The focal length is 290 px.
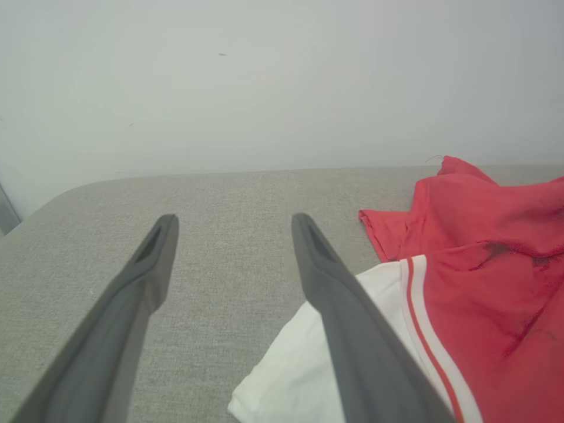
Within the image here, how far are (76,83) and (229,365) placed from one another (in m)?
0.621

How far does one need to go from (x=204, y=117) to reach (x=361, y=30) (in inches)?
12.91

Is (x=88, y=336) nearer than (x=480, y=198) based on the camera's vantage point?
Yes

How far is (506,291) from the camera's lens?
8.55 inches

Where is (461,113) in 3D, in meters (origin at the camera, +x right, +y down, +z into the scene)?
(0.347, -0.191, 0.590)

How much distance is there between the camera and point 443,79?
0.553m

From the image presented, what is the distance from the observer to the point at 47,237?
0.319 m

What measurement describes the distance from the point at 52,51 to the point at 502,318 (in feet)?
2.492

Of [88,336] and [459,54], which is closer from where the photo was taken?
[88,336]

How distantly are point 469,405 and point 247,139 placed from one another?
1.755 ft

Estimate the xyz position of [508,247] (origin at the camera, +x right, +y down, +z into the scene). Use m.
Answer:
(0.172, 0.027, 0.237)

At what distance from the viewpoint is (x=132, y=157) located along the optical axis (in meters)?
0.616

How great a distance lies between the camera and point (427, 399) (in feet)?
0.178

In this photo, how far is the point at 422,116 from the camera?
0.590 m

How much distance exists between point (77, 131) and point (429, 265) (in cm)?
69.6

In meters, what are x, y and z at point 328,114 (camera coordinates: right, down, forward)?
(0.090, -0.194, 0.580)

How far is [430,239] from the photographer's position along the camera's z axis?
0.916ft

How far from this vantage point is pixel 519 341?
0.201 metres

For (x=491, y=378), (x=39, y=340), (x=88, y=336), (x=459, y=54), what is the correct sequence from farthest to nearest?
(x=459, y=54), (x=39, y=340), (x=491, y=378), (x=88, y=336)

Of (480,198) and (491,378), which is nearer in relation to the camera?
(491,378)

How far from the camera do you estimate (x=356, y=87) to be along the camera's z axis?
0.555 m

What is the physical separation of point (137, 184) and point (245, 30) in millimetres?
331

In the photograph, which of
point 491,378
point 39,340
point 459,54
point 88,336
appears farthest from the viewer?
point 459,54
